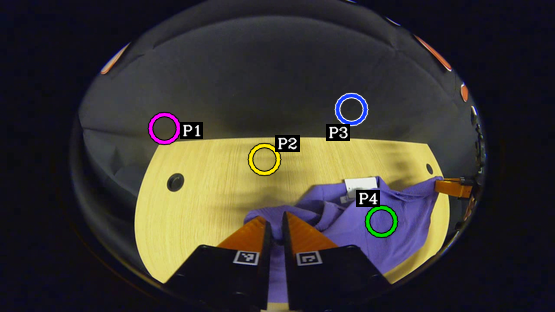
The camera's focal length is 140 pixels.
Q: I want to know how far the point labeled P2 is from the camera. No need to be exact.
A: 326 millimeters
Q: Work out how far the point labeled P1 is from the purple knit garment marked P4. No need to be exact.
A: 559 millimeters
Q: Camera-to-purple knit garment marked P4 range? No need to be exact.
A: 183 millimeters
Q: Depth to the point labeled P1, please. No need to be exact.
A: 275 millimeters
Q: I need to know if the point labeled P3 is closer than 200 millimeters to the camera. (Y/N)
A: N
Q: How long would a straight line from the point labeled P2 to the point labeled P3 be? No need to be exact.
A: 240 millimeters
